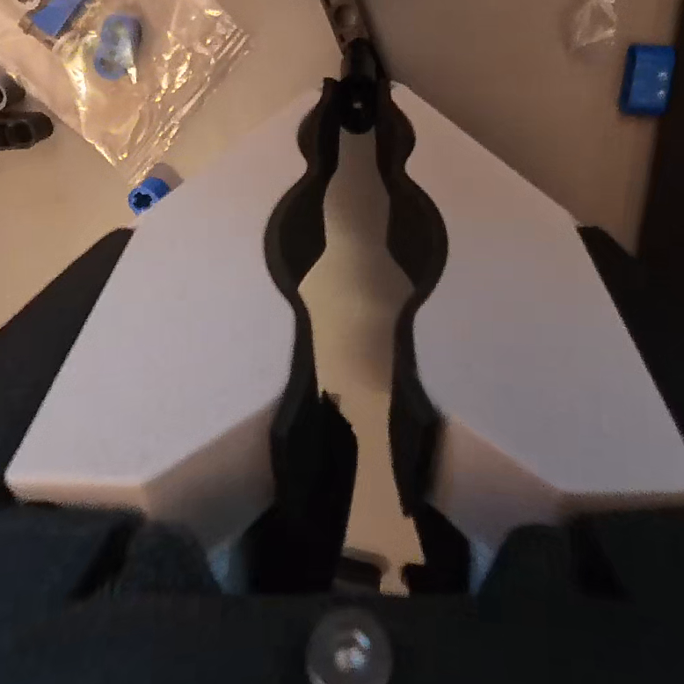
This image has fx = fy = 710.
What is the distance between the camera and the spot at pixel (406, 362)?
Answer: 78 millimetres
Give an estimate of the distance between the spot at pixel (625, 118) and the spot at pixel (89, 10).
Answer: 123 millimetres
Do you think the spot at pixel (625, 118) or the spot at pixel (568, 425) is closer to the camera?
Answer: the spot at pixel (568, 425)
So how far away from us is the spot at pixel (112, 328) in this picture?
Answer: 82 millimetres
Could you estimate how far the spot at pixel (89, 10) is from the camera?
Answer: 147 millimetres
Between the spot at pixel (555, 299) and the spot at pixel (24, 172), which is at greater depth?
Answer: the spot at pixel (24, 172)
